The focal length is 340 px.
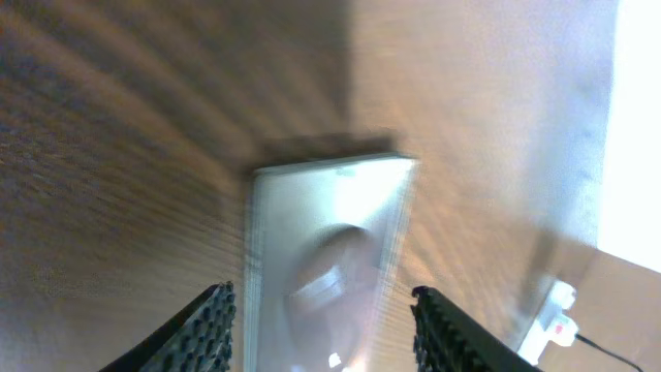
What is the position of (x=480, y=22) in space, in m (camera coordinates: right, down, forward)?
(0.079, -0.088, 0.178)

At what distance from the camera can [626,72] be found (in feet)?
1.35

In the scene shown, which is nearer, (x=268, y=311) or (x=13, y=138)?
(x=13, y=138)

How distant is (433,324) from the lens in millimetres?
82

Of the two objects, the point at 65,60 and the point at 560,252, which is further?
the point at 560,252

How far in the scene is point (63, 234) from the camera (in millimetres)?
87

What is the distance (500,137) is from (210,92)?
0.717 feet

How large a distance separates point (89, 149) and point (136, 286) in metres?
0.05

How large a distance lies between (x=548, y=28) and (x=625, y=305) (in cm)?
102.6

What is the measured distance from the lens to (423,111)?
0.564ft

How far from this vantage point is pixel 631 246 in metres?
0.86

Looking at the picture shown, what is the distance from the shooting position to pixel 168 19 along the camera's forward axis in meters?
0.09

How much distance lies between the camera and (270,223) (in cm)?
12.6

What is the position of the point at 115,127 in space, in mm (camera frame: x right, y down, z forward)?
(-56, -15, 86)

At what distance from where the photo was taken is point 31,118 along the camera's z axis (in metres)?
0.07

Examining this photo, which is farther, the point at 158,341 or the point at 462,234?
the point at 462,234

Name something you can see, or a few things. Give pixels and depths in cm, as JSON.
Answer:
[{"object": "phone", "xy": [325, 249], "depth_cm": 15.3}]

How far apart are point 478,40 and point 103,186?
188mm
